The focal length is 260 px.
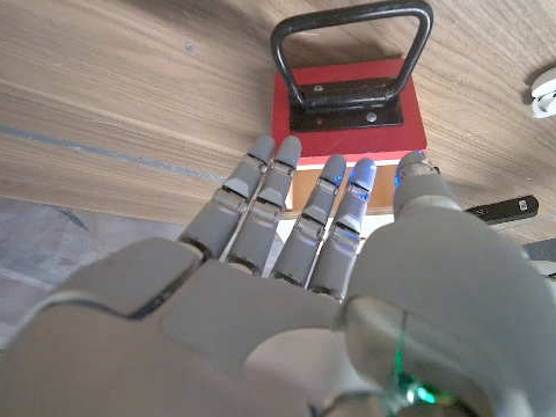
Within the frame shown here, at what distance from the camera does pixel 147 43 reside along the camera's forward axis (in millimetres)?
223

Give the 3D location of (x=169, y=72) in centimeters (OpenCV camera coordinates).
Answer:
(-9.7, -11.4, 24.7)

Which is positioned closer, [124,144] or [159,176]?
[124,144]

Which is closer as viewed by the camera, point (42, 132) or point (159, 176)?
point (42, 132)

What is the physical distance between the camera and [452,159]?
1.143 ft

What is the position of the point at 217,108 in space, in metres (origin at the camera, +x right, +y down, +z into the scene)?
(-0.063, -0.098, 0.284)

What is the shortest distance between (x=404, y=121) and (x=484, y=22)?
0.309 feet

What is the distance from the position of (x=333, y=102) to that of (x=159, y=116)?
0.661 feet

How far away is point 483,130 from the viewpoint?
0.29 metres

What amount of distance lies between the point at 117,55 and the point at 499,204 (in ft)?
2.03

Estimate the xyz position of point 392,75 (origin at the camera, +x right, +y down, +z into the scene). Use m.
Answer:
(0.093, -0.099, 0.205)

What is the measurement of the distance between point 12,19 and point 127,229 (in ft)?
1.36

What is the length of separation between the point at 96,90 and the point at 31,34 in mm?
55

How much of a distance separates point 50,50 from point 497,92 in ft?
1.34

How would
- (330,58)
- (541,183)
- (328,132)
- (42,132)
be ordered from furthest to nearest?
(541,183)
(42,132)
(330,58)
(328,132)

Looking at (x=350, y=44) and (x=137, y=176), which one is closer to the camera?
(x=350, y=44)

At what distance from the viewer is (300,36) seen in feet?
0.69

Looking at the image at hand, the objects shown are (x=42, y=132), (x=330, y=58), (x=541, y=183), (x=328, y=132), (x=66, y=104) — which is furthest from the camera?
(x=541, y=183)

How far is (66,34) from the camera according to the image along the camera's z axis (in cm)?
22.2

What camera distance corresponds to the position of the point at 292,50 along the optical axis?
0.22 metres

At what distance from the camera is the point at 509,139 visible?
0.31m

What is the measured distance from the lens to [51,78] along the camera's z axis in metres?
0.26

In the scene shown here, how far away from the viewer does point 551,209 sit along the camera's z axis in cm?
48.8
